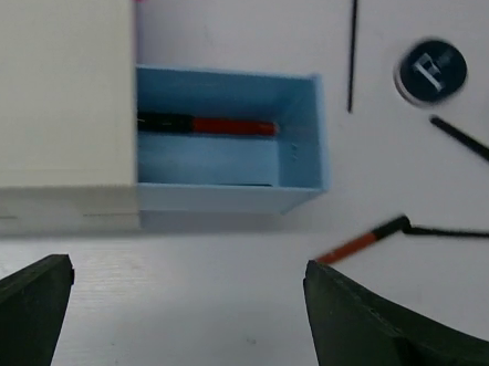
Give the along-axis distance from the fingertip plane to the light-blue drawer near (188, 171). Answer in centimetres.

~14.3 centimetres.

